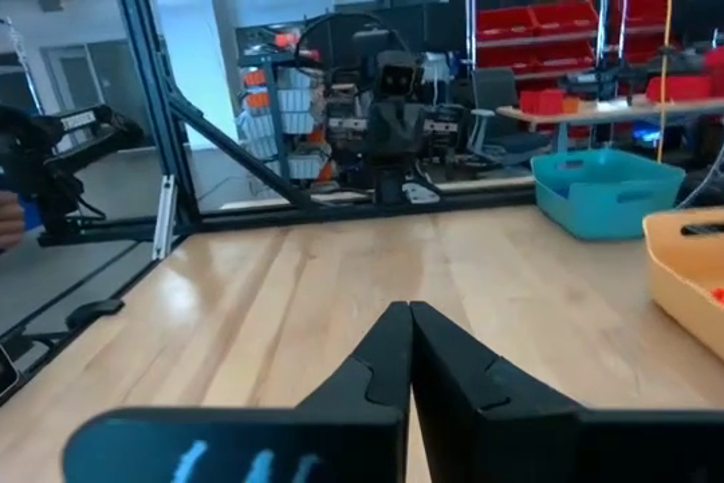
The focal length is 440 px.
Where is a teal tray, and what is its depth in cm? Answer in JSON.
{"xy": [602, 187], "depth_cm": 52.0}
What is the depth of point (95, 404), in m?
0.356
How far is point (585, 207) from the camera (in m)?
0.540
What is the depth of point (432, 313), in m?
0.097
